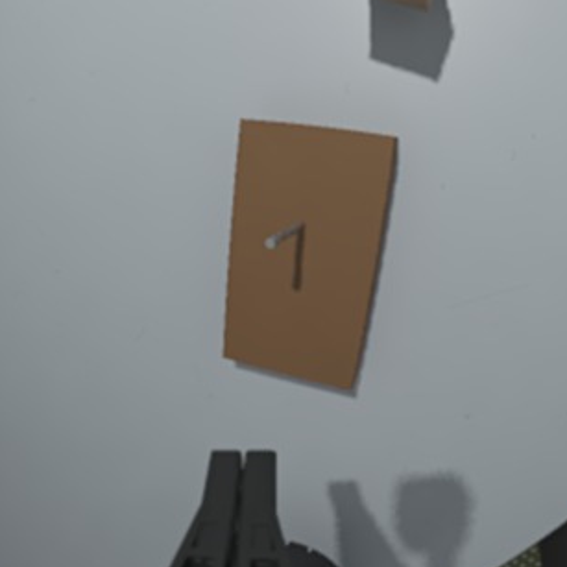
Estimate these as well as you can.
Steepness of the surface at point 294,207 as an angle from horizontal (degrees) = 0
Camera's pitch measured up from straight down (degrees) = 25
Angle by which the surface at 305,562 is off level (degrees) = 88
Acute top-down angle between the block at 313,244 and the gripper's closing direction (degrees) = 83
